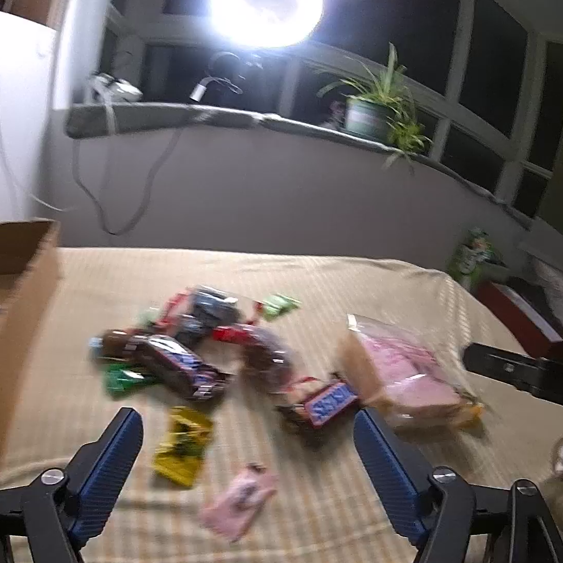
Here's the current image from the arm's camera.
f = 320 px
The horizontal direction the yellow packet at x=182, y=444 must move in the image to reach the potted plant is right.
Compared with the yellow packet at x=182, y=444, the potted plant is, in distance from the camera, farther.
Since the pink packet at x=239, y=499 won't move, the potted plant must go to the left in the image to meet it.
